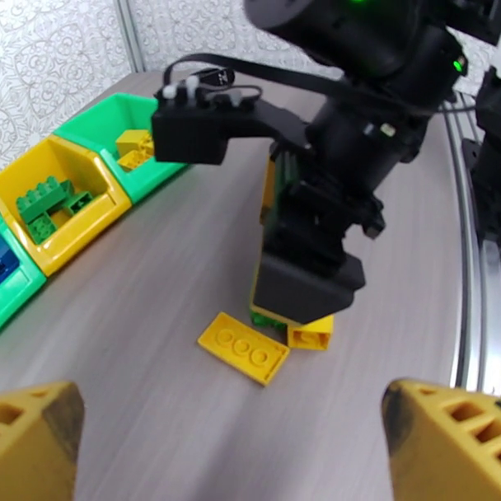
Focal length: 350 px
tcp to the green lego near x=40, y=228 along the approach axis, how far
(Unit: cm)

26.8

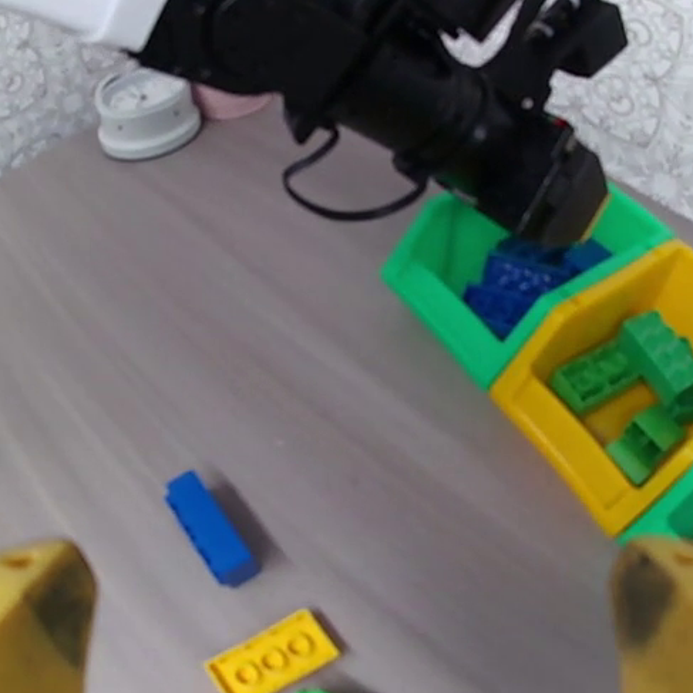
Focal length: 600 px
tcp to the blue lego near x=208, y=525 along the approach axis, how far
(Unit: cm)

14.4

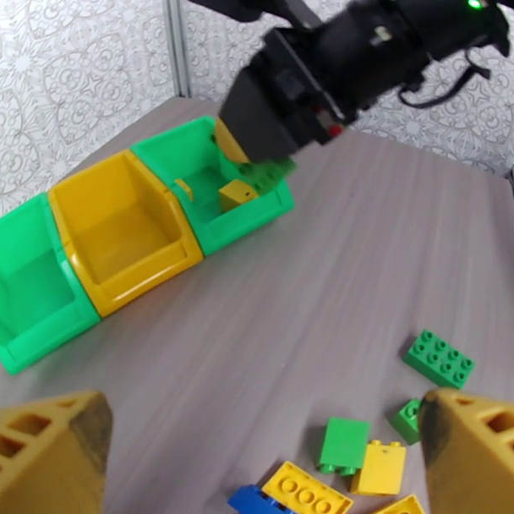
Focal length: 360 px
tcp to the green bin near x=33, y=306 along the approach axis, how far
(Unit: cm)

21.8

